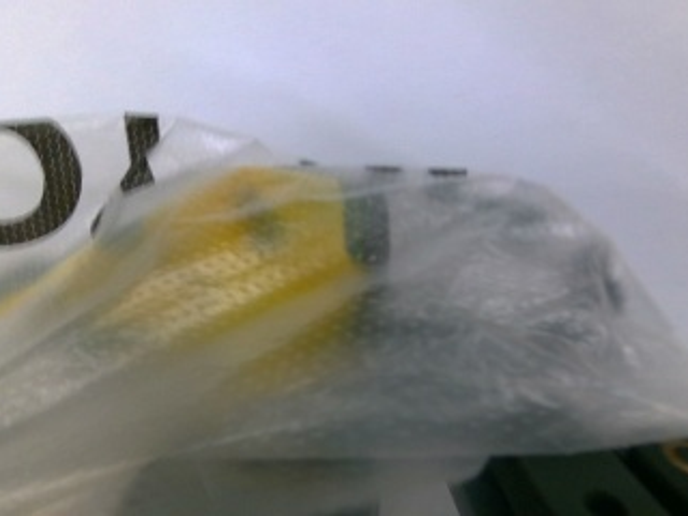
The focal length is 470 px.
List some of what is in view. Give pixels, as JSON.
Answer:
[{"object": "clear plastic bag", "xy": [218, 355]}]

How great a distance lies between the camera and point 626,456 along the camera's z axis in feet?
0.183

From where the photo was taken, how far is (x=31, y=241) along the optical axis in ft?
0.498

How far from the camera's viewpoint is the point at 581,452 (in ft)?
0.182

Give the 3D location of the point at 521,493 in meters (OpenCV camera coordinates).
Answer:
(0.020, 0.026, 0.052)

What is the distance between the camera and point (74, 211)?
5.92 inches

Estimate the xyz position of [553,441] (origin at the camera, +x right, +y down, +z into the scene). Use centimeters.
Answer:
(2.6, 2.3, 5.7)

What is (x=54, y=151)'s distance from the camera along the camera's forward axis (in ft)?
0.496

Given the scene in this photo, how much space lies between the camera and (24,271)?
15.0 centimetres

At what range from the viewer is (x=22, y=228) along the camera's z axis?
0.152m

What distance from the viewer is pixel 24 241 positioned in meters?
0.152
